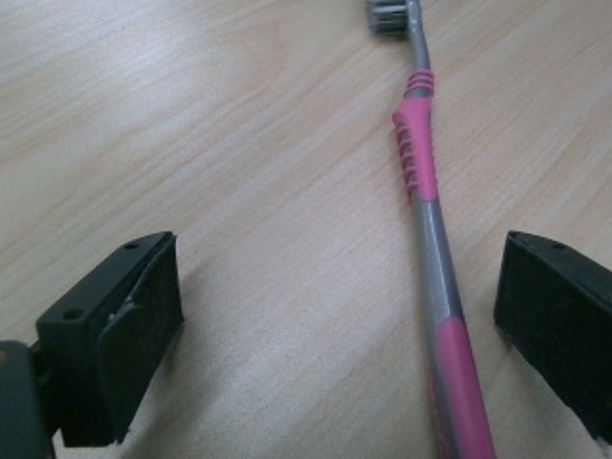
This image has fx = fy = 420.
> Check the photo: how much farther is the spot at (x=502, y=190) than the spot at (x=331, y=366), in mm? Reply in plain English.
From the viewpoint, the spot at (x=502, y=190) is farther than the spot at (x=331, y=366) by approximately 25 millimeters.
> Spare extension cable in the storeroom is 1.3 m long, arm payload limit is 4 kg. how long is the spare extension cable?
1.3 m
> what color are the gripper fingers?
The gripper fingers are black.
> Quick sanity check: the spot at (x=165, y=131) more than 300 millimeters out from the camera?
no
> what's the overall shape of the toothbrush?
It's long and thin, with a slight curve.
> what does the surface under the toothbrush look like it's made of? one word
Wood
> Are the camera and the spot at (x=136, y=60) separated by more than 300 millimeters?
no
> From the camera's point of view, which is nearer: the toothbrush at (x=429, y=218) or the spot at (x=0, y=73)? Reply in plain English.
In this photo, of the toothbrush at (x=429, y=218) and the spot at (x=0, y=73), the one closer to the camera is the toothbrush at (x=429, y=218).
